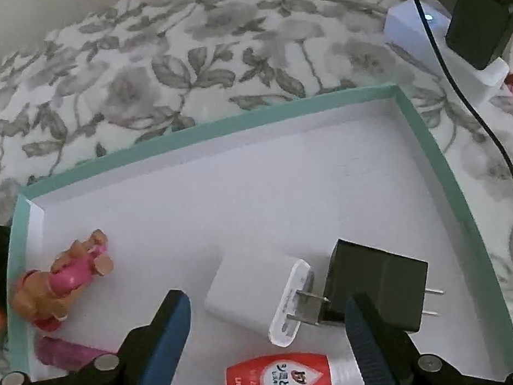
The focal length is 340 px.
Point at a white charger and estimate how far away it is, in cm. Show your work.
Location: (256, 286)
Edges: (216, 273), (298, 306)
Size in the image = √((298 - 216)² + (306 - 273)²) = 88 px
Actual size ≈ 4.4 cm
Distance = focal length × actual size / size in the image = 340 × 4.4 / 88 = 17.0 cm
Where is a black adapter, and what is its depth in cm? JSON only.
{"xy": [488, 13], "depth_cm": 16.9}
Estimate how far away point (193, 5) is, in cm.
32.8
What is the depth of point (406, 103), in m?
0.205
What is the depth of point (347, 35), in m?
0.277
